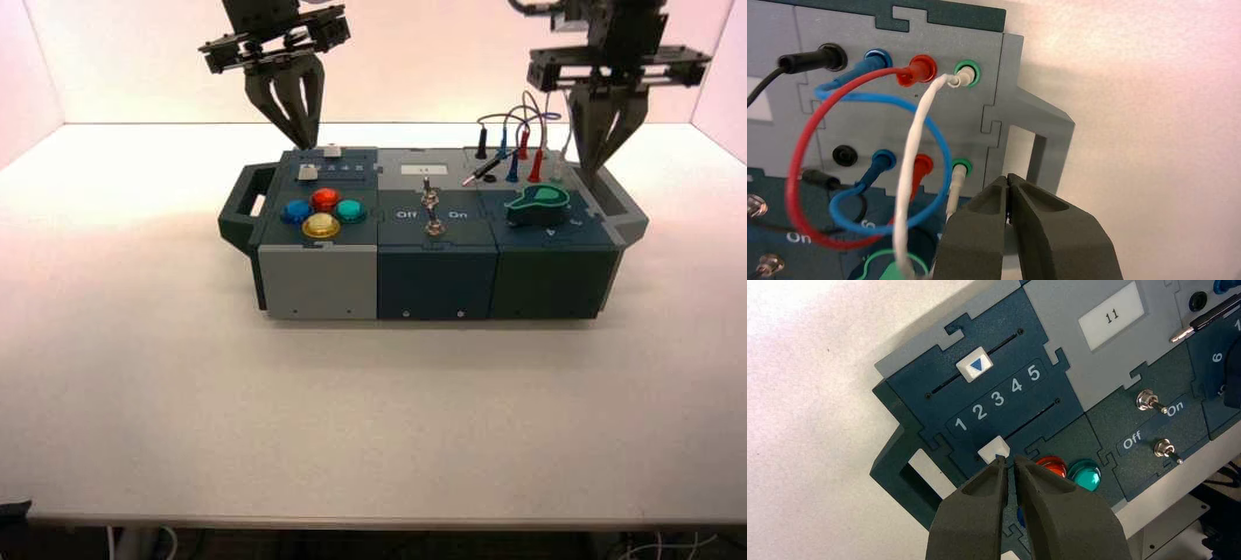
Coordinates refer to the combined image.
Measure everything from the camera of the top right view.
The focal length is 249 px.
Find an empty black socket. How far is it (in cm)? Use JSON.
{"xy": [844, 154], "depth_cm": 15.7}
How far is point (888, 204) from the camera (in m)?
0.17
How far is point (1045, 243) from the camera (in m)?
0.07
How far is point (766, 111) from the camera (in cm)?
14.9
